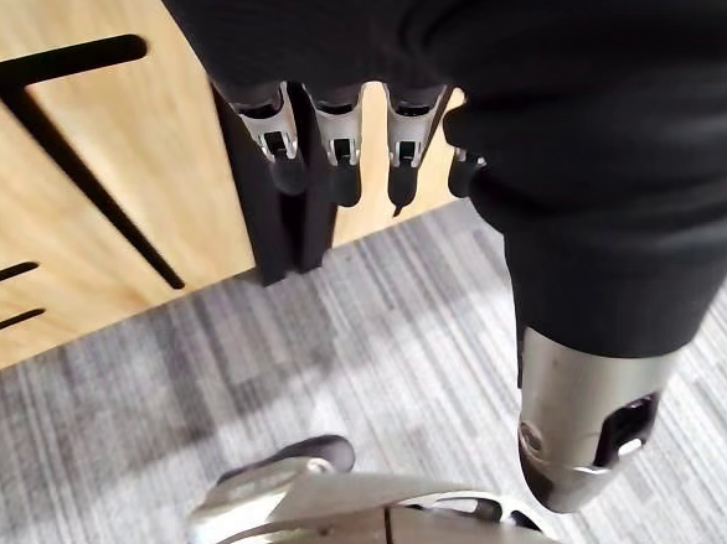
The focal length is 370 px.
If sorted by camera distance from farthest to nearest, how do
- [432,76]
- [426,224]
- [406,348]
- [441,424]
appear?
[426,224]
[406,348]
[441,424]
[432,76]

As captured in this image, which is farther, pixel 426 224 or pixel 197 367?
pixel 426 224

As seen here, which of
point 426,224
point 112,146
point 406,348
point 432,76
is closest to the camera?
point 432,76

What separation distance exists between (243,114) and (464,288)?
0.654m

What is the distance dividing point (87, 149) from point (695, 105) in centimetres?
38.9

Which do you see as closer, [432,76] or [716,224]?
[716,224]

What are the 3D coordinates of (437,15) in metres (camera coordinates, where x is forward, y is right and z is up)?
(0.059, 0.011, 0.039)

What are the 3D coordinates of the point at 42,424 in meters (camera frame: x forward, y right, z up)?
(0.559, -0.466, -0.223)

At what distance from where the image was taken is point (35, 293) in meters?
0.423

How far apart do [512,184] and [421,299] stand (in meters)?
0.650

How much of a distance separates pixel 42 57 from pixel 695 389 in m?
1.021

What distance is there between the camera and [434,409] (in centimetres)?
61.9

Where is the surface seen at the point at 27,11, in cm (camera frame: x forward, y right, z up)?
(22.8, -19.1, 14.8)

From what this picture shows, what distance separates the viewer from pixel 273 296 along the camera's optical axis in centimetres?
68.0

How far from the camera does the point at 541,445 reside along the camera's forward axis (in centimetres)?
9.2

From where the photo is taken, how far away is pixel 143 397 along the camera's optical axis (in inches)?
23.14

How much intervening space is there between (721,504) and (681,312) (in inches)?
34.75

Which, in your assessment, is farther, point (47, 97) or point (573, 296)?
point (47, 97)

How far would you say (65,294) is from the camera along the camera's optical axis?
0.449 m

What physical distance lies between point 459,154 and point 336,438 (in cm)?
54.4

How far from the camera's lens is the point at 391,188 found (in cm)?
17.5

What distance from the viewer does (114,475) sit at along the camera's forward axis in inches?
21.19

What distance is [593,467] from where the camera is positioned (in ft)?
0.281
